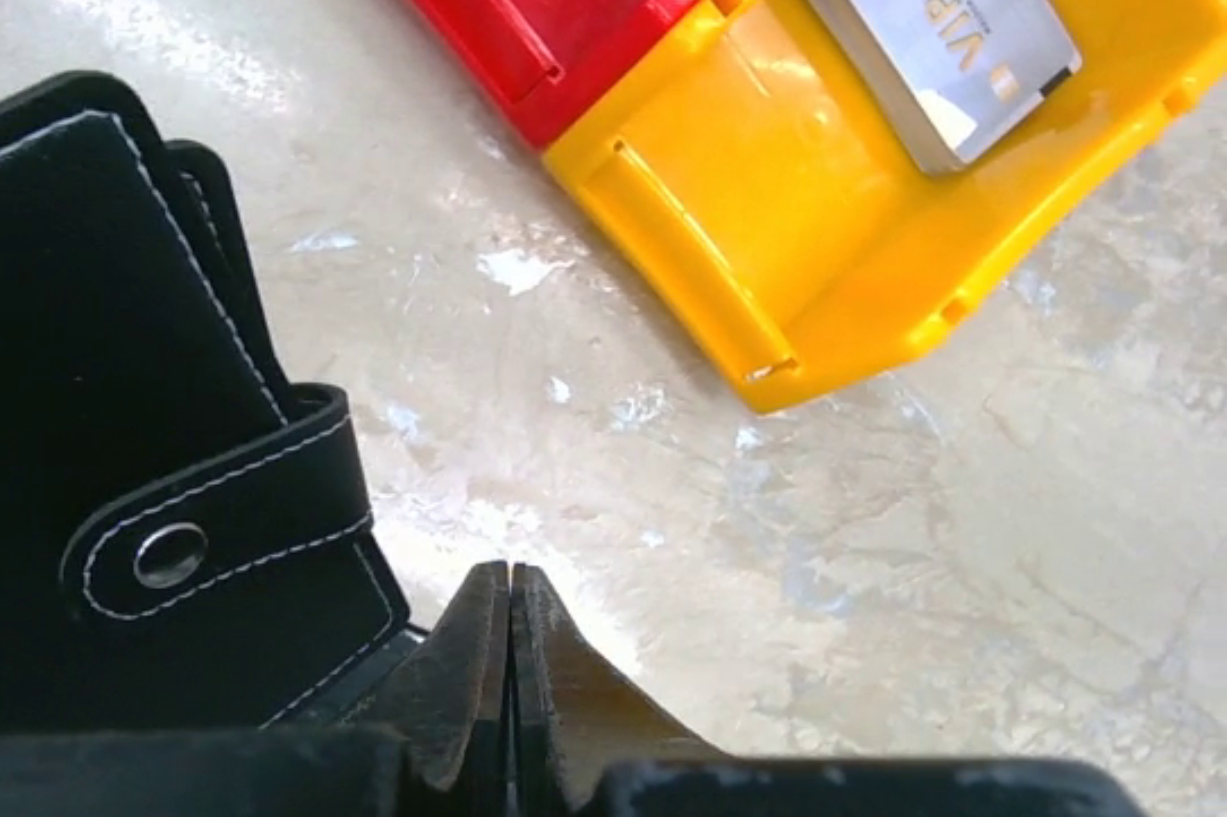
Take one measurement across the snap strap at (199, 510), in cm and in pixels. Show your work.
True size ≈ 4.1 cm
Endpoints: (61, 565), (356, 449)
Size in pixels = √((356 − 61)² + (565 − 449)²) = 317 px
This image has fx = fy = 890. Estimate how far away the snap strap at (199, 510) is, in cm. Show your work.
Distance = focal length × true size ÷ size in pixels = 890 × 4.1 ÷ 317 = 11.5 cm
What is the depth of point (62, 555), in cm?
10.6
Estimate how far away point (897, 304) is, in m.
0.285
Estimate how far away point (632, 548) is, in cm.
35.4
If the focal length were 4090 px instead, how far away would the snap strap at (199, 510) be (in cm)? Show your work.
Distance = focal length × true size ÷ size in pixels = 4090 × 4.1 ÷ 317 = 52.9 cm
